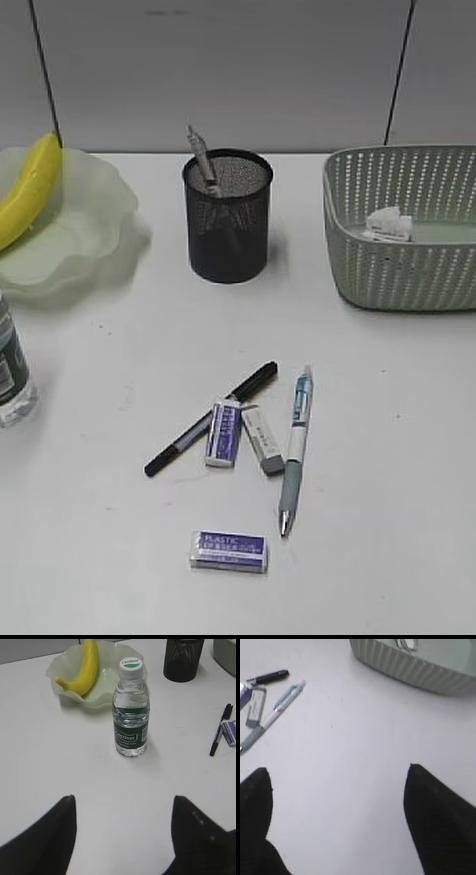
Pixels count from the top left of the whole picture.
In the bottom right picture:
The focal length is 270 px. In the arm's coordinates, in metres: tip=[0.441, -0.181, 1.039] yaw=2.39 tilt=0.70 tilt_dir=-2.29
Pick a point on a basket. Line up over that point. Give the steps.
Basket: at (415, 666)
Going straight down, the gripper lands at: (342, 800)
Error right in the picture ≈ 0.091 m
Error up in the picture ≈ 0.158 m
Picture right, in the arm's axes = (cos(yaw), sin(yaw)) = (cos(2.39), sin(2.39)) = (-0.731, 0.683)
Picture up, in the arm's axes = (-sin(yaw), cos(yaw)) = (-0.683, -0.731)
Move = error right * picture right + error up * picture up = 0.091 * (-0.731, 0.683) + 0.158 * (-0.683, -0.731) = (-0.174, -0.053) m
Target = tip + move = (0.441, -0.181) + (-0.174, -0.053) = (0.267, -0.234) m
Distance to move = sqrt((-0.174)^2 + (-0.053)^2) = 0.182 m
Lined up to begin with (within 0.02 m)? 0.182 >= 0.02, so no
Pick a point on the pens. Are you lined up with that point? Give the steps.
Pens: at (268, 721)
Going straight down, the gripper lands at: (342, 800)
Error right in the picture ≈ -0.102 m
Error up in the picture ≈ 0.107 m
Picture right, in the arm's axes = (cos(yaw), sin(yaw)) = (cos(2.39), sin(2.39)) = (-0.731, 0.683)
Picture up, in the arm's axes = (-sin(yaw), cos(yaw)) = (-0.683, -0.731)
Move = error right * picture right + error up * picture up = -0.102 * (-0.731, 0.683) + 0.107 * (-0.683, -0.731) = (0.001, -0.148) m
Target = tip + move = (0.441, -0.181) + (0.001, -0.148) = (0.442, -0.329) m
Distance to move = sqrt(0.001^2 + (-0.148)^2) = 0.148 m
Lined up (within 0.02 m)? 0.148 >= 0.02, so no
